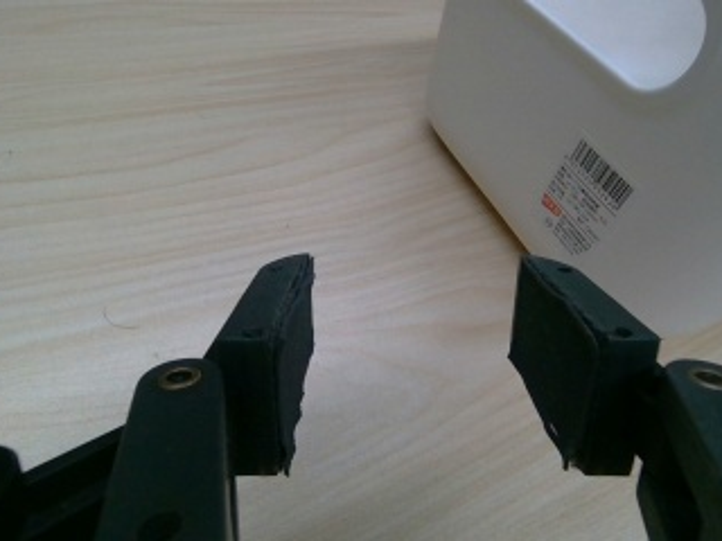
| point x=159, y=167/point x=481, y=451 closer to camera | point x=481, y=451 |
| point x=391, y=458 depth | 0.148m |
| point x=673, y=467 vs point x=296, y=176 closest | point x=673, y=467 |
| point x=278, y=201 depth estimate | 0.207m |
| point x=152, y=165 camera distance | 0.210m |
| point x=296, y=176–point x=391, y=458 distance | 0.127m |
